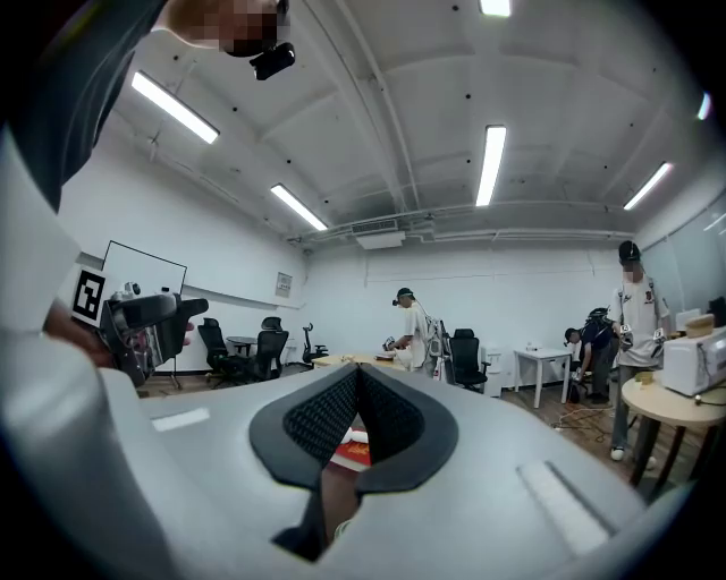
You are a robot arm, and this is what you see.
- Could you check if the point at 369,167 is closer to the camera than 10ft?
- Yep
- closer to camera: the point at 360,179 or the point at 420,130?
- The point at 420,130
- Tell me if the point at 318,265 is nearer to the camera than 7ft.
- Nope
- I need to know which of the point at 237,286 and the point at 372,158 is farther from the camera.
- The point at 237,286
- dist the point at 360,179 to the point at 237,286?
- ~9.7ft
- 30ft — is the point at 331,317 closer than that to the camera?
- Yep
